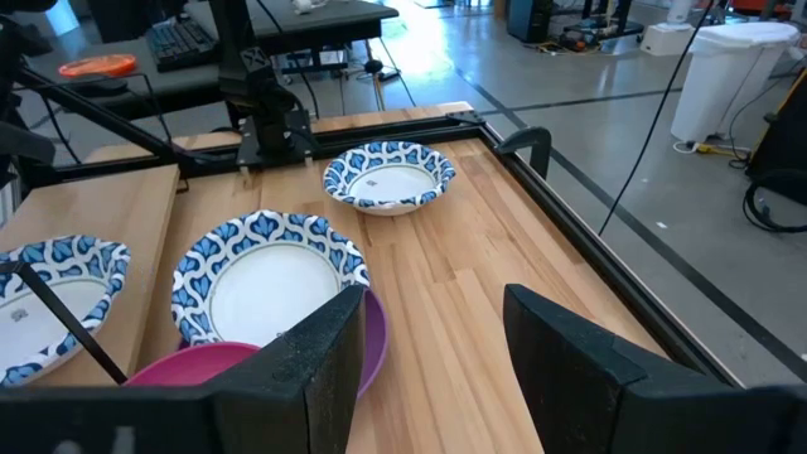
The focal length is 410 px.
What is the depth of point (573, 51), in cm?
401.9
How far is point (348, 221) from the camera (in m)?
0.564
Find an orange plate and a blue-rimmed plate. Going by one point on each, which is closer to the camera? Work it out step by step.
Orange plate: pixel (114, 64), depth: about 95.9 cm
Blue-rimmed plate: pixel (272, 264), depth: about 44.5 cm
Compare the depths: 44.5 < 95.9
Closer to the camera: blue-rimmed plate
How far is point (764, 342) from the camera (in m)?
1.340
